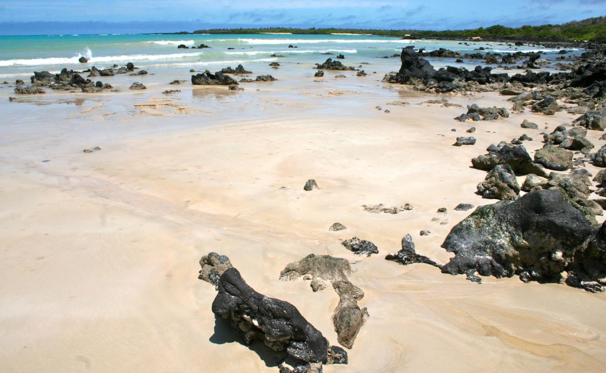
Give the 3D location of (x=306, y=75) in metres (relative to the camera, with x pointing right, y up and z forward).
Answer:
(0.22, 6.28, 23.36)

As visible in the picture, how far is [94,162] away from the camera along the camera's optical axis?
715 centimetres

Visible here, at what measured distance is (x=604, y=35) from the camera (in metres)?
72.9

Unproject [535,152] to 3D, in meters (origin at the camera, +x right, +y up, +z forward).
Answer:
(4.09, 0.59, 7.22)

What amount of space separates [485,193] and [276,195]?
9.45 feet

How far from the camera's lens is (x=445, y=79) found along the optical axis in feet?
67.3

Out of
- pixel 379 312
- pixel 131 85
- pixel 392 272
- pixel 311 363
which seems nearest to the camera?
pixel 311 363

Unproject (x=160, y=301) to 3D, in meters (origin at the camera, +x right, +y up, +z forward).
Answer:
(-1.17, -0.95, 3.38)

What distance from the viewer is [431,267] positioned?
400cm

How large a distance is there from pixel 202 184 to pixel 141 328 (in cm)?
330

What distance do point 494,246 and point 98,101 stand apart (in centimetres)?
1328

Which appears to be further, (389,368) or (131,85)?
(131,85)

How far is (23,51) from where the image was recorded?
32031 mm

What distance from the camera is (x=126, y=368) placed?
106 inches

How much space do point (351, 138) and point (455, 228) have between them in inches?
186

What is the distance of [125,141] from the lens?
27.9 feet

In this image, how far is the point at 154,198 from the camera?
5695mm

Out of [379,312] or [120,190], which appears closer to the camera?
[379,312]

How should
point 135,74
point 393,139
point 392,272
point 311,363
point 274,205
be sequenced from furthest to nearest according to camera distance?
1. point 135,74
2. point 393,139
3. point 274,205
4. point 392,272
5. point 311,363

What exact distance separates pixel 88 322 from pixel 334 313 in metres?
1.88

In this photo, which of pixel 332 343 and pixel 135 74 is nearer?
pixel 332 343

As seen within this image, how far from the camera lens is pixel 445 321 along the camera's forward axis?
10.6ft

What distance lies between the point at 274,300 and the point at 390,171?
446 cm
